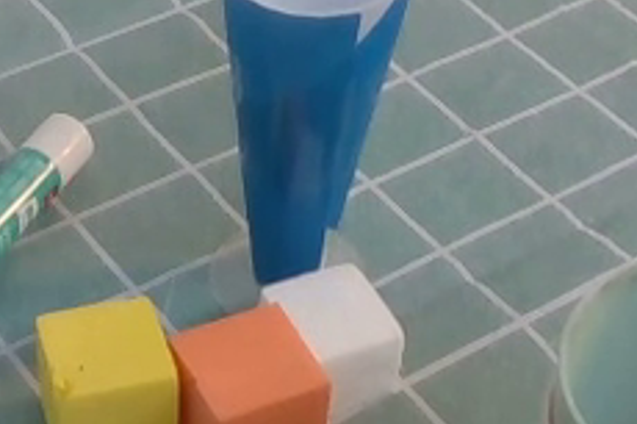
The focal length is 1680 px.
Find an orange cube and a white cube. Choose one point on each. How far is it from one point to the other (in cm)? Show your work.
Orange cube: pixel (256, 394), depth ≈ 46.5 cm
White cube: pixel (350, 328), depth ≈ 49.4 cm
Difference across the image ≈ 3.5 cm
Depth difference = 49.4 − 46.5 = 2.9 cm
Distance = √(difference across the image² + depth difference²) = √(3.5² + 2.9²) = 4.5 cm
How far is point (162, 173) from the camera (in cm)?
58.5
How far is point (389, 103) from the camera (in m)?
0.615
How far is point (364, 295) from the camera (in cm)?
50.6
